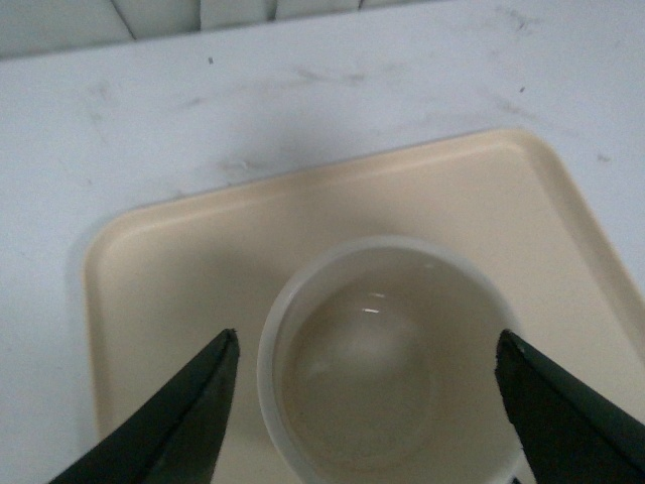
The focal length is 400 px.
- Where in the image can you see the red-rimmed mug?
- red-rimmed mug not visible
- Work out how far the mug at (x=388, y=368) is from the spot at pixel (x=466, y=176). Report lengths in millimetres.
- 138 mm
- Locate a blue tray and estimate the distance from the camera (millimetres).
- no blue tray visible
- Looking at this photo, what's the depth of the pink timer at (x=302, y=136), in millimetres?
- not found
